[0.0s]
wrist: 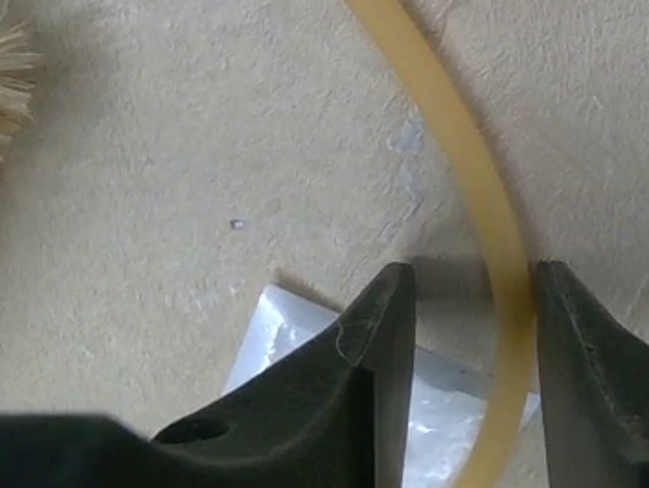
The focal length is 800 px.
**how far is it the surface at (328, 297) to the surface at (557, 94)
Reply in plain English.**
Measured in 3D, the distance from the surface at (328, 297) to the surface at (557, 94) is 2.3 inches.

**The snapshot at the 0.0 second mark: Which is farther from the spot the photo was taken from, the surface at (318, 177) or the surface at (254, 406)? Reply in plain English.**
Between the surface at (318, 177) and the surface at (254, 406), the more distant from the lens is the surface at (318, 177).

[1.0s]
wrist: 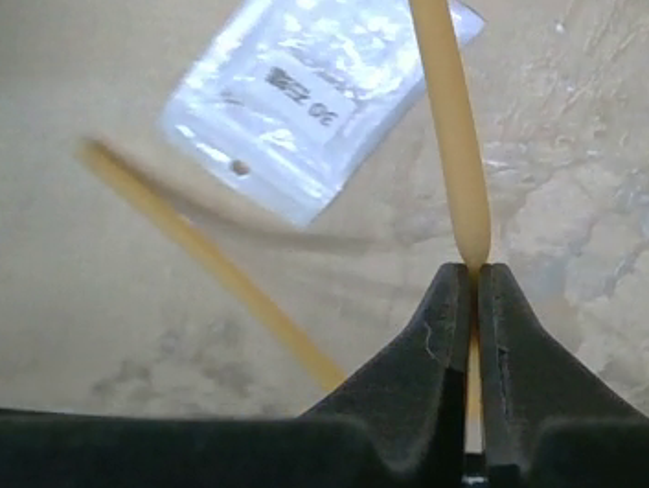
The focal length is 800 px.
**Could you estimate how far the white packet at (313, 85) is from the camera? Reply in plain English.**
In this image, the depth of the white packet at (313, 85) is roughly 9.9 inches.

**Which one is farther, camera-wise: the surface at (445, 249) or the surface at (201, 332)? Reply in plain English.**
Out of the surface at (445, 249) and the surface at (201, 332), the one further from the camera is the surface at (201, 332).

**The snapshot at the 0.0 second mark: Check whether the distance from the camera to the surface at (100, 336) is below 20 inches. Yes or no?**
Yes

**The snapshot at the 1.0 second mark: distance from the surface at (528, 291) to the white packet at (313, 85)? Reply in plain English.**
The real-world distance between the surface at (528, 291) and the white packet at (313, 85) is approximately 4.1 inches.

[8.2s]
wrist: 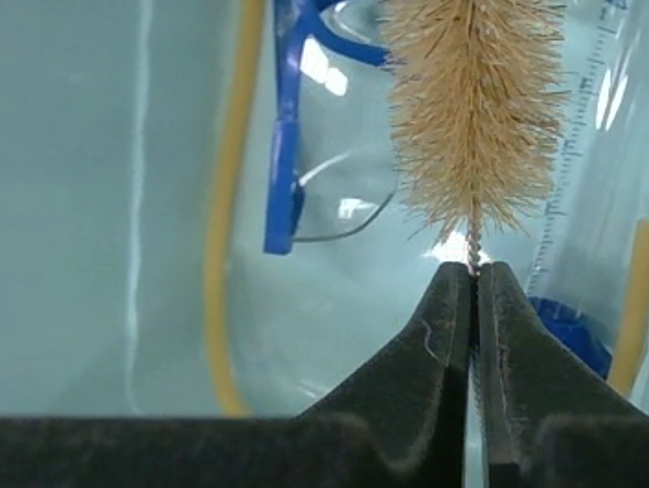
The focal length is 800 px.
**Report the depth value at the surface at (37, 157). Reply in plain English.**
The camera depth at the surface at (37, 157) is 9.8 inches.

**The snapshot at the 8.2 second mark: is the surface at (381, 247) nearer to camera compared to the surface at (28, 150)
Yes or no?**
No

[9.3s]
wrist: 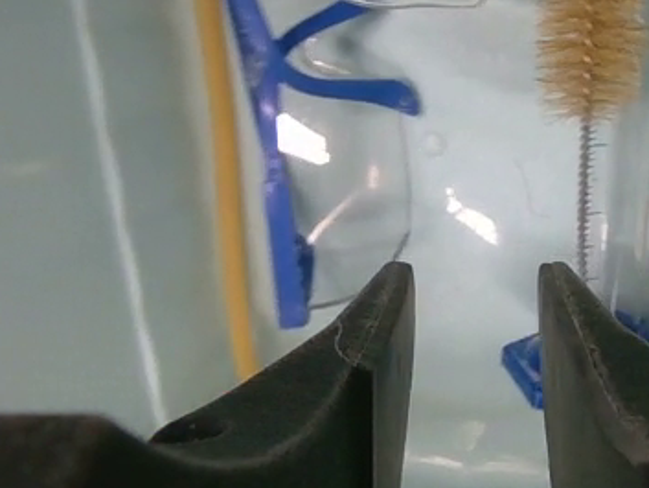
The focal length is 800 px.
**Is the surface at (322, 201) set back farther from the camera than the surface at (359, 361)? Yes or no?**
Yes

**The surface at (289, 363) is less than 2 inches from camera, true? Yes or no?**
No

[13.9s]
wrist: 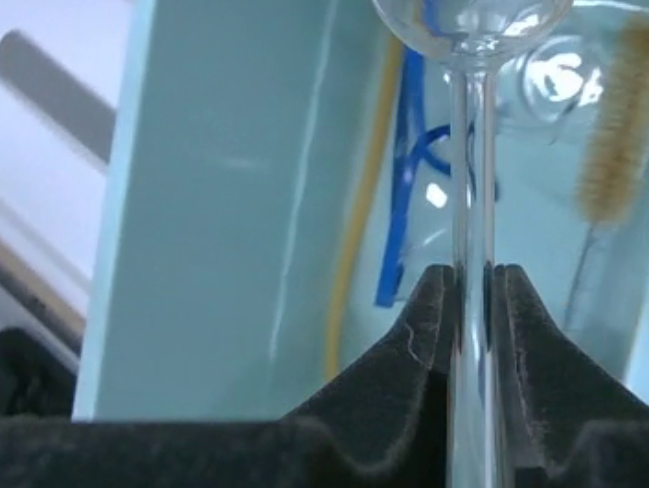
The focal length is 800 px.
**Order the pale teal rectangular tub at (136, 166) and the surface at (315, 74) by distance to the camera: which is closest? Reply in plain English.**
Out of the pale teal rectangular tub at (136, 166) and the surface at (315, 74), closest to the camera is the pale teal rectangular tub at (136, 166).

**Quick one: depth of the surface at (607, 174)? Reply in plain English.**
The depth of the surface at (607, 174) is 12.3 inches.

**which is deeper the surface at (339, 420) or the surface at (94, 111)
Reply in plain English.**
From the camera's viewpoint, the farther of the surface at (339, 420) and the surface at (94, 111) is the surface at (94, 111).

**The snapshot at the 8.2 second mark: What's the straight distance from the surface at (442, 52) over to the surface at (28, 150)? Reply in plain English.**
As the crow flies, the surface at (442, 52) to the surface at (28, 150) is 6.4 inches.

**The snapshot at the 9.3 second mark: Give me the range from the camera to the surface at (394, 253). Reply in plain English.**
The camera is separated from the surface at (394, 253) by 10.4 inches.

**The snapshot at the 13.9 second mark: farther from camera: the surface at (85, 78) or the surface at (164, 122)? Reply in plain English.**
Comparing the surface at (85, 78) with the surface at (164, 122), the object at greater depth is the surface at (85, 78).

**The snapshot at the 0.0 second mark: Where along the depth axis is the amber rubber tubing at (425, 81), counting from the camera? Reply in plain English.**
As far as I can tell, the amber rubber tubing at (425, 81) is 5.3 inches from the camera.

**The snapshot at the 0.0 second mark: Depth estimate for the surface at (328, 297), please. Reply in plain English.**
The photo places the surface at (328, 297) at a depth of 6.2 inches.

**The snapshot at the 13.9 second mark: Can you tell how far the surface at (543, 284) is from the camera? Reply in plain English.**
The distance between the lens and the surface at (543, 284) is 14.6 inches.

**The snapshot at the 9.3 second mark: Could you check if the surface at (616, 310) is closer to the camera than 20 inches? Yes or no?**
Yes

